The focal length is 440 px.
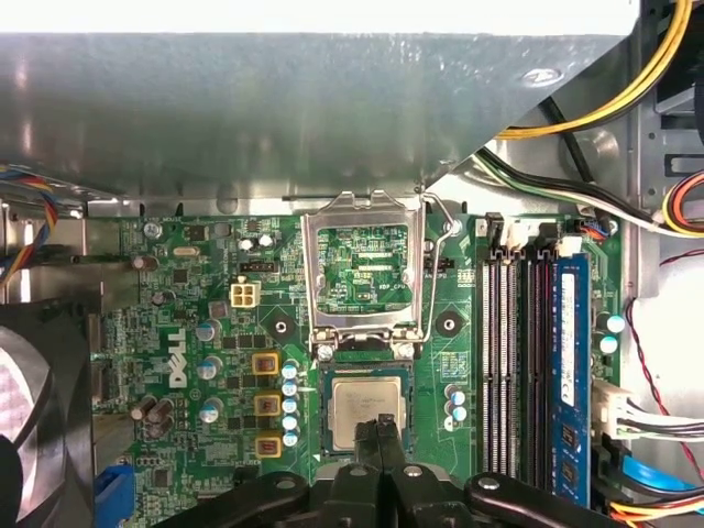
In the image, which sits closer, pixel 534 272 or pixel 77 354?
pixel 77 354

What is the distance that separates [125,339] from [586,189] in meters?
0.215

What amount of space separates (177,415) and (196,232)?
0.082 m

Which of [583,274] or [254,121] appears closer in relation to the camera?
[254,121]

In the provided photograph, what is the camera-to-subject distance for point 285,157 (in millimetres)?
119

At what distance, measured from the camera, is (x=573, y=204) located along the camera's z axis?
0.665 ft

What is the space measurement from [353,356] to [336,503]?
0.107 meters

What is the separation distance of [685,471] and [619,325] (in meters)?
0.093

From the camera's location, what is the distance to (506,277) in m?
0.190

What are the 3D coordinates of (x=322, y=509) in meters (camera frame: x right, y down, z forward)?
(-0.006, 0.047, 0.085)

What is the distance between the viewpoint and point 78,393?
14.0cm

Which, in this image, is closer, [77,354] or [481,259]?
[77,354]

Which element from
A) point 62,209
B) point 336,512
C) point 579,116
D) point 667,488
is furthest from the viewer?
point 579,116

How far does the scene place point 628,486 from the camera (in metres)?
0.168

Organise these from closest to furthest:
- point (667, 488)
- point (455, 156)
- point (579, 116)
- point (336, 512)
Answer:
point (336, 512) → point (455, 156) → point (667, 488) → point (579, 116)

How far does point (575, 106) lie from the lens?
0.206m

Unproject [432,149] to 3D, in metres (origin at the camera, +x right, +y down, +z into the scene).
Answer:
(0.021, -0.031, 0.111)

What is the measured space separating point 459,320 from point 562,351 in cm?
4.4

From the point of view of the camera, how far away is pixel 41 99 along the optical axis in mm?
73

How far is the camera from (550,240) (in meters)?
0.177

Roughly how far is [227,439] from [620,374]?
190 mm

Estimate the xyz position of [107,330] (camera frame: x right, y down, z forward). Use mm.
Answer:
(-109, 27, 191)

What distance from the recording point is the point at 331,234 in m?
0.193
